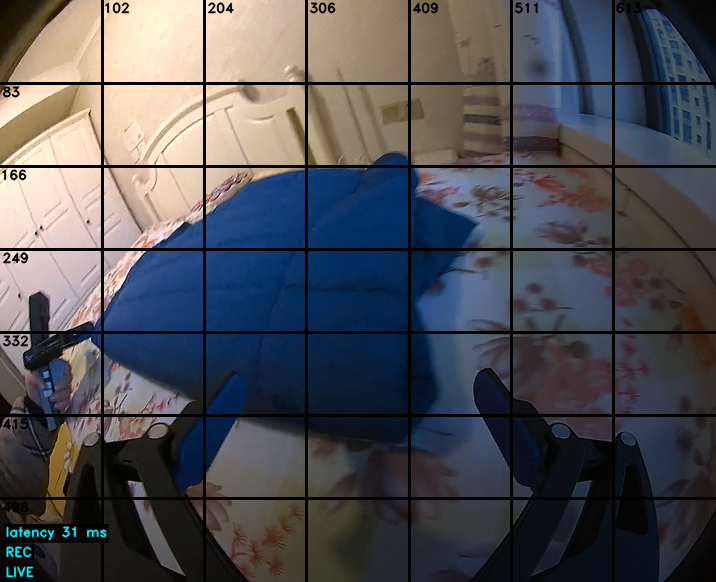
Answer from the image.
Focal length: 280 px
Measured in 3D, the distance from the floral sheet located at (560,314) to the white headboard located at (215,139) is 63 inches.
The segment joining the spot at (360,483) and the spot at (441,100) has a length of 48 inches.
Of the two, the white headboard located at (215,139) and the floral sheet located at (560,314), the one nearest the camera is the floral sheet.
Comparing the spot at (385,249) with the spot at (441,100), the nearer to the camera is the spot at (385,249).
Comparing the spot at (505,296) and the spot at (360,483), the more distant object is the spot at (505,296).
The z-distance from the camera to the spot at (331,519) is 4 inches.
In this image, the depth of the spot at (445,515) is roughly 4 inches.
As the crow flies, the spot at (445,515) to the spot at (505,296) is 6 inches.
